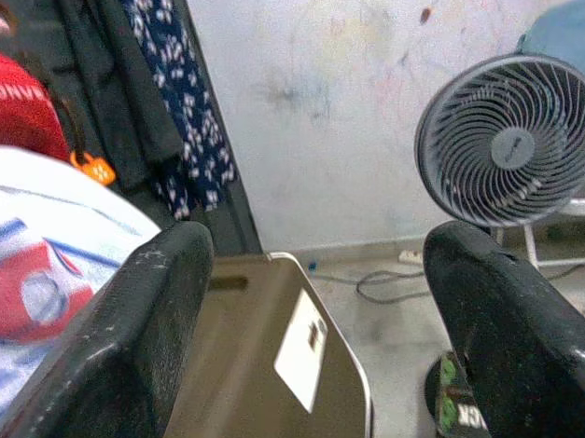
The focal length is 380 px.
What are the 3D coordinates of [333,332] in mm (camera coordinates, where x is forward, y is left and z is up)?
(389, -42, -117)

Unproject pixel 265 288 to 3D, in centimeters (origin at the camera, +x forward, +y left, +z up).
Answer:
(33.3, 2.4, -6.1)

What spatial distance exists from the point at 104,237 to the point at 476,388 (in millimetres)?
304

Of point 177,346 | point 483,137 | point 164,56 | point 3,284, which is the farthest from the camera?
point 164,56

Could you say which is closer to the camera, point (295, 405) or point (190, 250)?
point (190, 250)

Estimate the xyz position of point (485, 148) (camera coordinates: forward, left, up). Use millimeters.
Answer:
(571, -294, 107)

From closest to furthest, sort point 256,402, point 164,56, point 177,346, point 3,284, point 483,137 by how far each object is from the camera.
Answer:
point 177,346 → point 3,284 → point 256,402 → point 483,137 → point 164,56

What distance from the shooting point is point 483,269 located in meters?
0.074

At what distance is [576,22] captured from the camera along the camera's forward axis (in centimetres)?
100.3

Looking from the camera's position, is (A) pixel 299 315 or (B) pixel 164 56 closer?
(A) pixel 299 315

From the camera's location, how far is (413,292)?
127.6 centimetres

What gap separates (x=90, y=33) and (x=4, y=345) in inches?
28.48

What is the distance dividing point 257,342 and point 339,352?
133mm

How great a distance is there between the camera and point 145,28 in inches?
32.43

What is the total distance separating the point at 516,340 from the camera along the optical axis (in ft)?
0.206

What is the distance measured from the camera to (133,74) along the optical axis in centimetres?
77.7

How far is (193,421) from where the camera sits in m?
0.233

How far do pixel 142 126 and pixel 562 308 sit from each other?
0.867 m

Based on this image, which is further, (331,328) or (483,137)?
(483,137)

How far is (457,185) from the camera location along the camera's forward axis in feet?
1.970

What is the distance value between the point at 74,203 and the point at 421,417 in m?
0.897

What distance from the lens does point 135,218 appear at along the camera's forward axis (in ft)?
1.192

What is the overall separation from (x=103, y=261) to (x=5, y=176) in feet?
0.326
